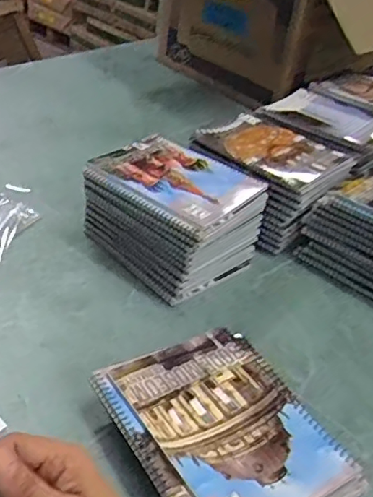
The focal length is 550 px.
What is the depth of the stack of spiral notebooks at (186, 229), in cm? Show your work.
Endpoints: (83, 219), (262, 219)
Actual size: about 24.5 cm
Size in the image = 262 - 83 = 179 px
Distance from the camera = focal length * actual size / size in the image = 550 * 24.5 / 179 = 75.3 cm
